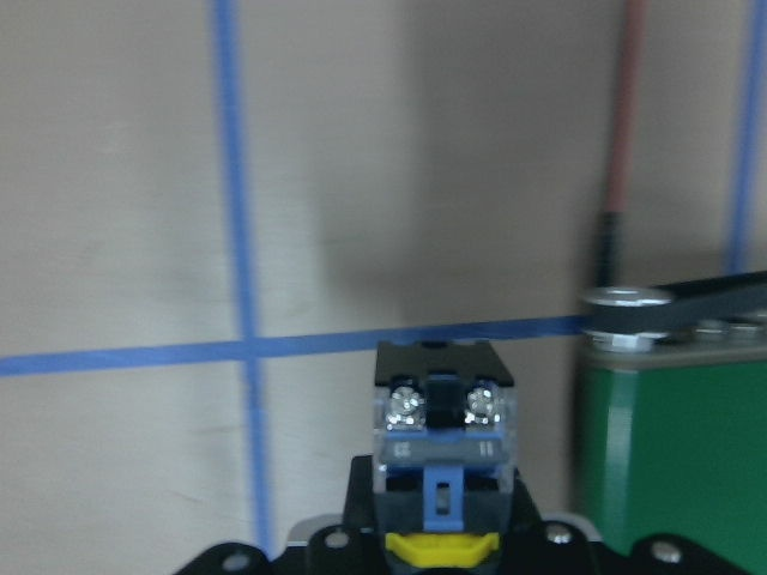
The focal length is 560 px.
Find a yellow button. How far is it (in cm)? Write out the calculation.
Location: (422, 550)
Endpoints: (390, 550), (494, 550)
Apparent span = 494 - 390 = 104 px
True span ~ 2.3 cm
Depth = focal length * true span / apparent span = 560 * 2.3 / 104 = 12.4 cm
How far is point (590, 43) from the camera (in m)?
0.251
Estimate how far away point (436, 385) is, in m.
0.129
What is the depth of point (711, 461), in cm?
21.5
